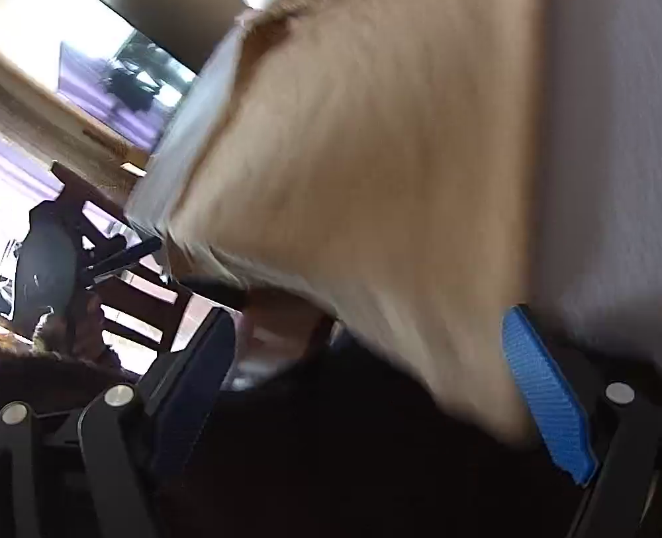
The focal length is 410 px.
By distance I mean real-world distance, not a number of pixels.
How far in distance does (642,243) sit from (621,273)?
0.01m

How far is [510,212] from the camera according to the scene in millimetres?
142

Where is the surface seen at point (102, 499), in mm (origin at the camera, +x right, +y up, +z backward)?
(-38, -39, -51)

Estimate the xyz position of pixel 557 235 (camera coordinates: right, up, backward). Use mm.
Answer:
(80, 10, -128)

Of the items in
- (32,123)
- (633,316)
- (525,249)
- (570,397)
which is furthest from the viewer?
(32,123)

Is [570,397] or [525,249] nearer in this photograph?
[570,397]

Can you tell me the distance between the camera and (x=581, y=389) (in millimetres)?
75

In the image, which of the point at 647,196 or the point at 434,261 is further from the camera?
the point at 434,261

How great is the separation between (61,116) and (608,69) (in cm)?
336.8

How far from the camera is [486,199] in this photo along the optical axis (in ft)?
0.50

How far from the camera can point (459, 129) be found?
6.99 inches

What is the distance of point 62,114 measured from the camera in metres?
2.45

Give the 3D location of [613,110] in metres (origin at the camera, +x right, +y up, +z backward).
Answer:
(0.111, 0.060, -0.123)

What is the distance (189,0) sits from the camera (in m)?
0.91

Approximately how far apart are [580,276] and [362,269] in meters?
0.10

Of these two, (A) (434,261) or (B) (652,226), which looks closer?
(B) (652,226)

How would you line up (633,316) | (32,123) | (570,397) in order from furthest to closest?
(32,123) > (633,316) > (570,397)

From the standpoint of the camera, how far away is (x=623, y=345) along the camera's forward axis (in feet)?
0.32

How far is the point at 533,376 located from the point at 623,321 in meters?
0.04

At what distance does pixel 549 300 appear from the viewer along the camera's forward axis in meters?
0.12

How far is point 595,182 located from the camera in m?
0.12

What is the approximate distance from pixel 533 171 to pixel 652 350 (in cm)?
8.5

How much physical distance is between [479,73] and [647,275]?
5.27 inches
